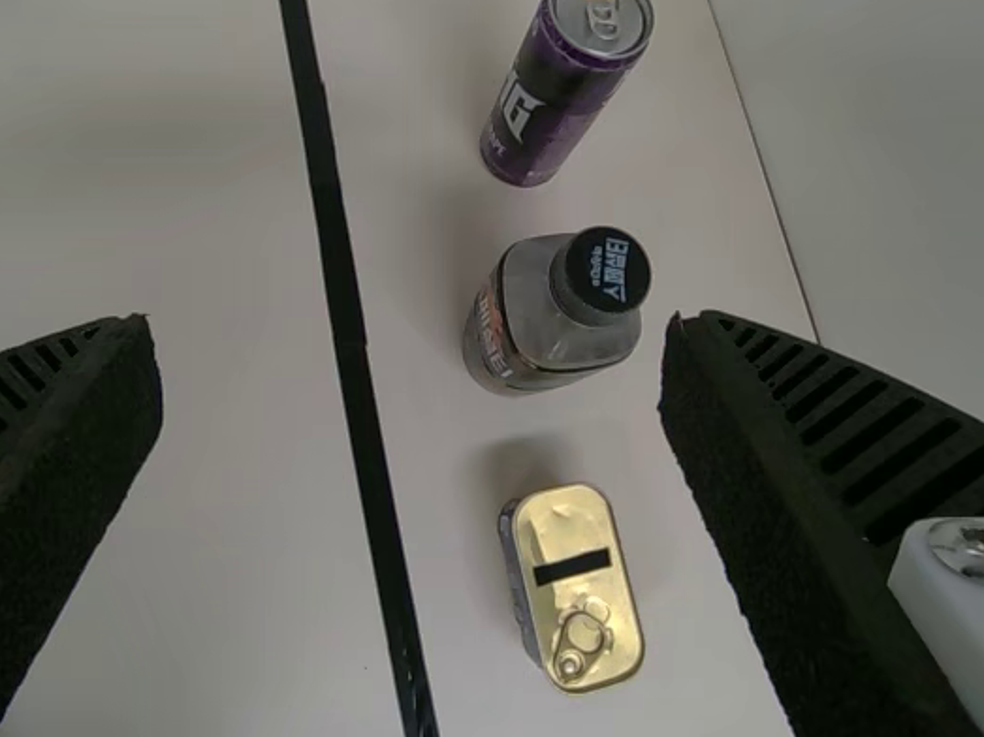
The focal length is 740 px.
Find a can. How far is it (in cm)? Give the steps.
Position in the image: (595, 19)
Edges: (520, 52), (605, 100)
Size in the image = sqrt((605 - 520)^2 + (100 - 52)^2) = 98 px
Physical size ≈ 5.1 cm
Distance = focal length * physical size / size in the image = 740 * 5.1 / 98 = 38.5 cm
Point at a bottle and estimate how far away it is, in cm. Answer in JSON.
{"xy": [552, 320], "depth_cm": 32.6}
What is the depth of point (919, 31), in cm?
39.9
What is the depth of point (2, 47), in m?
0.45
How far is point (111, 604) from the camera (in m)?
0.38
